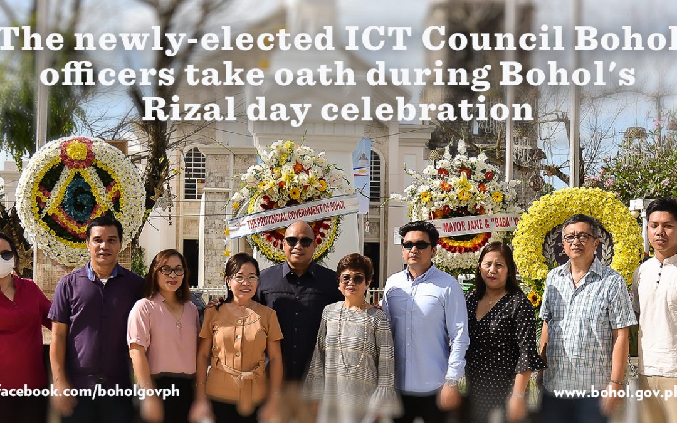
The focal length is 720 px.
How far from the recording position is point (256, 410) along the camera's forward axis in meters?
4.14

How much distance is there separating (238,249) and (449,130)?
9207 millimetres

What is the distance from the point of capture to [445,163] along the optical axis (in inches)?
271

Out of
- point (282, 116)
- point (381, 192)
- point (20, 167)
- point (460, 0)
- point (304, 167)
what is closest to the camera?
point (304, 167)

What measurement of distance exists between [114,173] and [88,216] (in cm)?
44

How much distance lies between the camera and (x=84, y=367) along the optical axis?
4.12 metres

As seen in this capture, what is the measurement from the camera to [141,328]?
159 inches

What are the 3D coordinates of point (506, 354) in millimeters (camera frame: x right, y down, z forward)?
(982, 834, 4199)

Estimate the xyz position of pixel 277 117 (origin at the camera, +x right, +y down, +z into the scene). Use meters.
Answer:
(-0.69, -1.07, 8.18)

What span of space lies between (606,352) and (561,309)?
34cm

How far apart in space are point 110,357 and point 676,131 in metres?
12.2

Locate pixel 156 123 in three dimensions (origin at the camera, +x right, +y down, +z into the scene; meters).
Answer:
(-3.22, -1.56, 12.72)

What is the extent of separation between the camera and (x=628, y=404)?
14.9ft

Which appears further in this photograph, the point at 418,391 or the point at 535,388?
the point at 535,388

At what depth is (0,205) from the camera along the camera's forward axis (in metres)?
11.2

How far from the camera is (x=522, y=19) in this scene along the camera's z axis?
12.7 m

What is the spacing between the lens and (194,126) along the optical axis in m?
16.7

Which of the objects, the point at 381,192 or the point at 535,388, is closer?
the point at 535,388

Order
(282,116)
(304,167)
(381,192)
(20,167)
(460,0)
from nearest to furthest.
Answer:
(304,167) → (282,116) → (20,167) → (460,0) → (381,192)

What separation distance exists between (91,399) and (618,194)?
434 inches

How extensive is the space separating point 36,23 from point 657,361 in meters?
9.19

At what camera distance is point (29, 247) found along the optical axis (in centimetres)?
1173

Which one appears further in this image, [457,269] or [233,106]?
[233,106]
